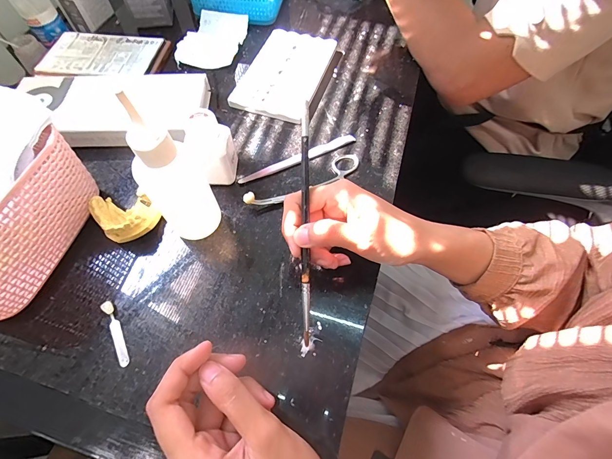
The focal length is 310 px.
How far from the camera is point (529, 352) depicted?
0.28 m

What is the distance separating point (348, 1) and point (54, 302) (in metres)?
0.58

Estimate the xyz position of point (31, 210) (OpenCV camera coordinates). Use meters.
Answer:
(-0.216, -0.015, 0.245)

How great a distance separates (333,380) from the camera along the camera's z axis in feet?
0.79

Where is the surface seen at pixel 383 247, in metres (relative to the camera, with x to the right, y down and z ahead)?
(0.058, 0.014, 0.234)

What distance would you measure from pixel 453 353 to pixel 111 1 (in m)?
0.75

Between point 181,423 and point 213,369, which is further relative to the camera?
point 213,369

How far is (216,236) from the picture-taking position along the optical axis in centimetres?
30.1

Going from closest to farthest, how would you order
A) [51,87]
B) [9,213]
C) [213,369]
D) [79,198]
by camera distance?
[213,369] < [9,213] < [79,198] < [51,87]

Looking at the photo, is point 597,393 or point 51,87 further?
point 51,87

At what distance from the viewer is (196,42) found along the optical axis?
1.454 feet

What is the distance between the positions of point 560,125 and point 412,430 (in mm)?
549

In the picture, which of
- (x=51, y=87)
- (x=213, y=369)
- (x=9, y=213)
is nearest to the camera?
(x=213, y=369)

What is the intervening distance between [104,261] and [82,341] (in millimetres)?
70

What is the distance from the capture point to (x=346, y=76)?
418mm

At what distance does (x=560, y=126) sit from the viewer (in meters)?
0.54

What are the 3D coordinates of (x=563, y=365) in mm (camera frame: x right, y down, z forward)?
(208, 110, 252)

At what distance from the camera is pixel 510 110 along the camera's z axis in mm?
542

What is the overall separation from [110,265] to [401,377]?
42.0 cm

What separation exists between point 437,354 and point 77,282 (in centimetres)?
45.1

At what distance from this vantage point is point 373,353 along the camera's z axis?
0.49 meters

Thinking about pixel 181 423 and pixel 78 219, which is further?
pixel 78 219

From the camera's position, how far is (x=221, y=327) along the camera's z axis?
0.26m
